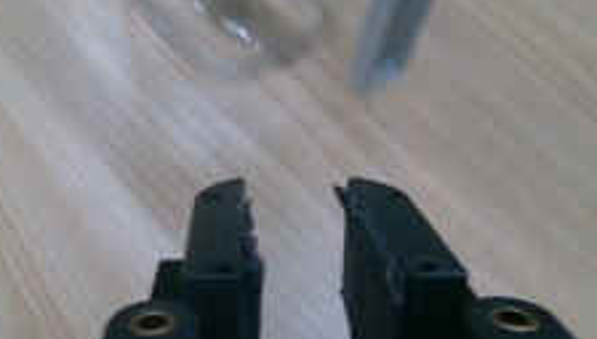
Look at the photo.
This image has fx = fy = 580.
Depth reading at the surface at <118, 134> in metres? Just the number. 0.184
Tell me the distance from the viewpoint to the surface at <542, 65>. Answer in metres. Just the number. 0.247
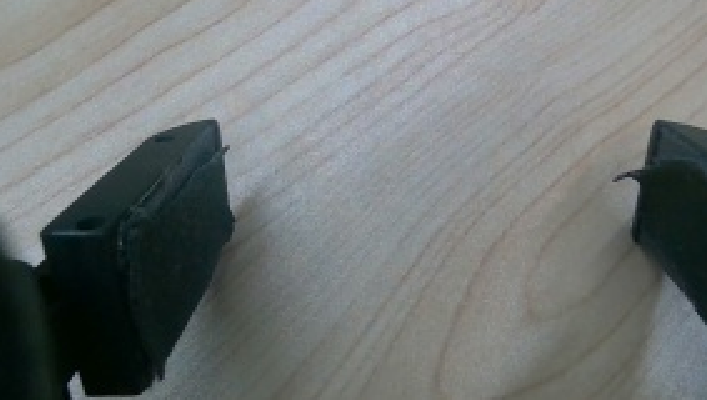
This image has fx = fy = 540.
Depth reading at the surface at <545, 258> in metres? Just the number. 0.101
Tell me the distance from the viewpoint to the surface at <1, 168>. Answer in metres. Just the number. 0.114
